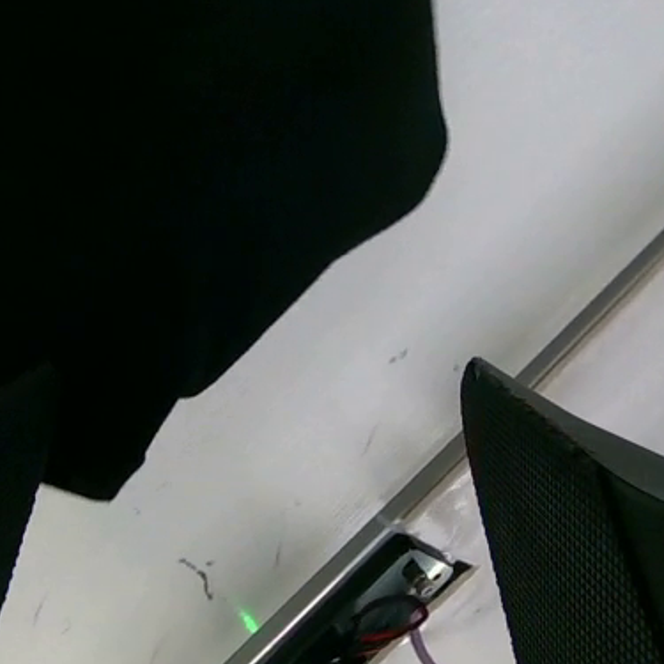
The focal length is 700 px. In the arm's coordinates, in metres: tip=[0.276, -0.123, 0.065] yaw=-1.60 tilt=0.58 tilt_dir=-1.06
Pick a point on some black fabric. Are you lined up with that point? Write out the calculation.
Black fabric: at (64, 114)
Going straight down, the gripper lands at: (173, 264)
Offset right in the image ≈ -0.021 m
Offset up in the image ≈ 0.045 m
Image right, in the arm's axes = (cos(yaw), sin(yaw)) = (cos(-1.60), sin(-1.60)) = (-0.029, -1.000)
Image up, in the arm's axes = (-sin(yaw), cos(yaw)) = (1.000, -0.029)
Move = offset right * image right + offset up * image up = -0.021 * (-0.029, -1.000) + 0.045 * (1.000, -0.029) = (0.046, 0.020) m
New position = tip + move = (0.276, -0.123) + (0.046, 0.020) = (0.322, -0.103) m
Distance to move = sqrt(0.046^2 + 0.020^2) = 0.050 m
Lined up (within 0.02 m)? 0.050 >= 0.02, so no
